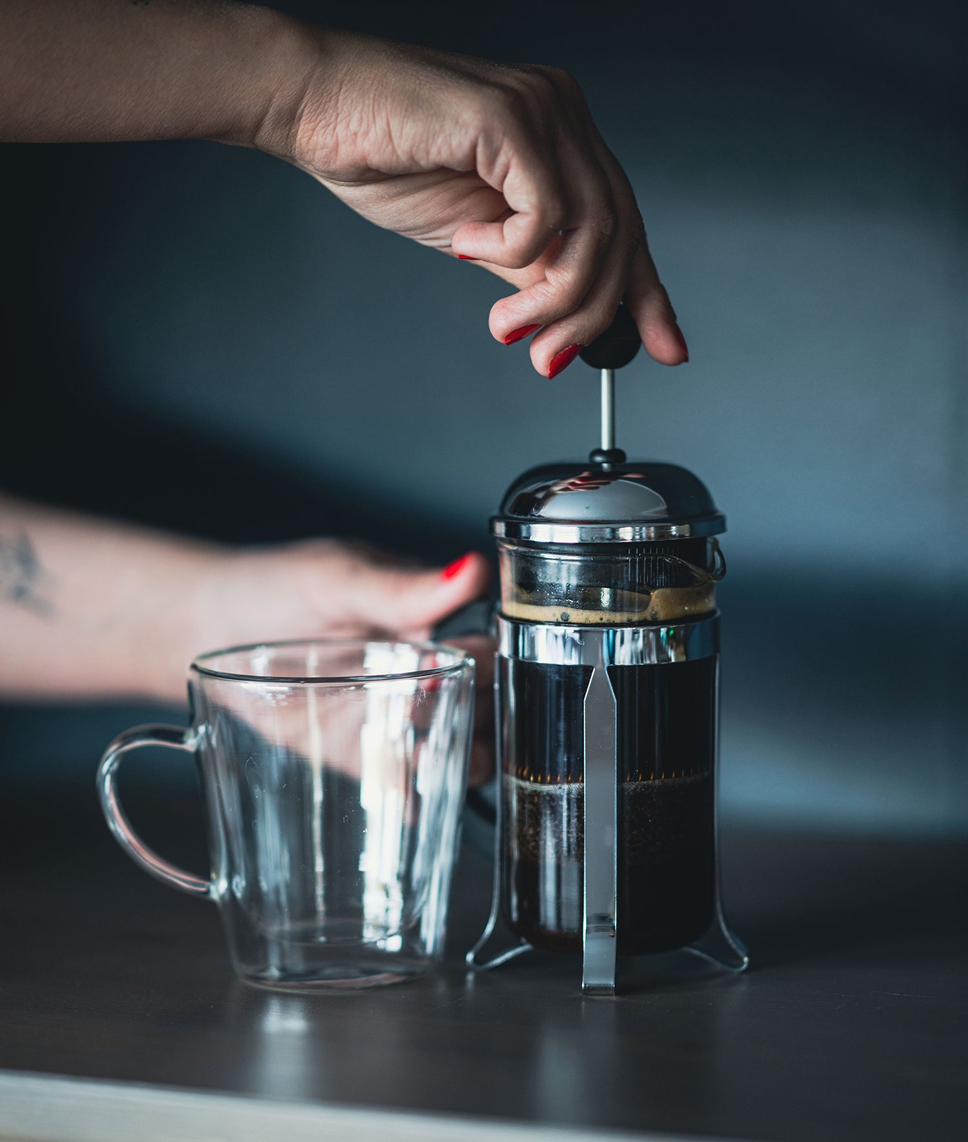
(1) Give me the width of the clear glass mug @ [320, 804], please.
Solution: Approx. 11.8 cm
(2) How much is the width of the metal plunger rod @ [608, 409]?
Solution: Approx. 0.4 cm
(3) How long is the french press @ [609, 706] physically?
Solution: Approx. 21.7 cm
(4) Please tell me the depth of the french press @ [609, 706] as seen from the camera.
Solution: Approx. 59.7 cm
(5) I need the length of the black lid @ [607, 503].
Solution: Approx. 6.7 cm
